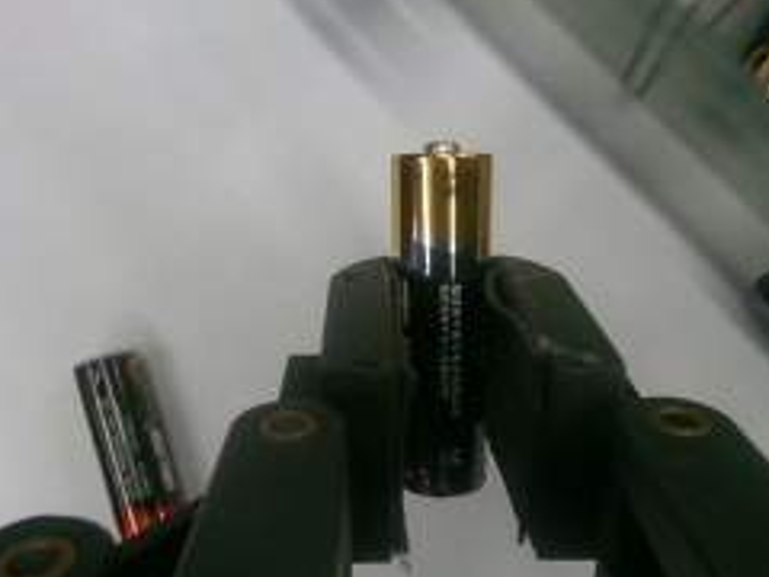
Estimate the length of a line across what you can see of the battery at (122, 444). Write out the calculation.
True size ≈ 1.4 cm
Edges: (97, 452), (164, 433)
Size in pixels = √((164 − 97)² + (452 − 433)²) = 70 px
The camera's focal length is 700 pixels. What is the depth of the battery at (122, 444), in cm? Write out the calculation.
Depth = focal length × true size / size in pixels = 700 × 1.4 / 70 = 14.0 cm
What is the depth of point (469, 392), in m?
0.096
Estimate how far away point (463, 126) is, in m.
0.149
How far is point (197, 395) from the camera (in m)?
0.158
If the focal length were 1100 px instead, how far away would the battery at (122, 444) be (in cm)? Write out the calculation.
Depth = focal length × true size / size in pixels = 1100 × 1.4 / 70 = 22.0 cm
